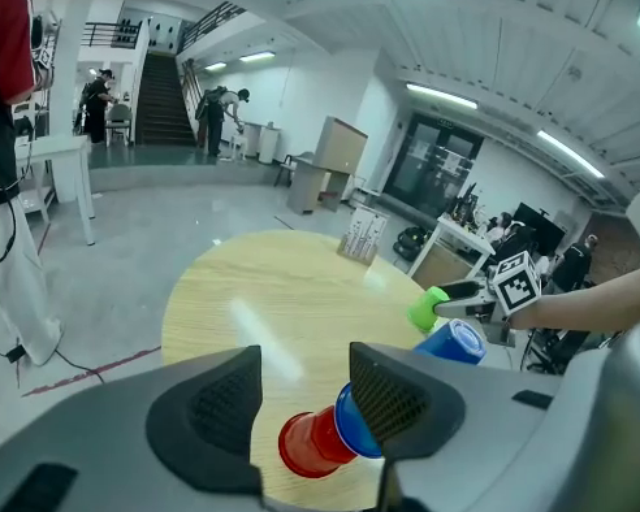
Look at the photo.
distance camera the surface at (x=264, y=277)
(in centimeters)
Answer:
The distance from the camera to the surface at (x=264, y=277) is 37.1 centimeters.
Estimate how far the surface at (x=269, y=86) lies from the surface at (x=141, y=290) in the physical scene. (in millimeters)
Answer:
A string stretched from the surface at (x=141, y=290) to the surface at (x=269, y=86) would measure 4460 millimeters.
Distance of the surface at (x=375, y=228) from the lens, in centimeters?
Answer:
The surface at (x=375, y=228) sits 52.3 centimeters from the camera.
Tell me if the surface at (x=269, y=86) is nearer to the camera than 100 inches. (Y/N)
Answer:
N
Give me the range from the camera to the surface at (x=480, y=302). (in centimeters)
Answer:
The z-distance from the camera to the surface at (x=480, y=302) is 29.5 centimeters.
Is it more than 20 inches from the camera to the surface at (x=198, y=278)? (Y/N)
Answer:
N
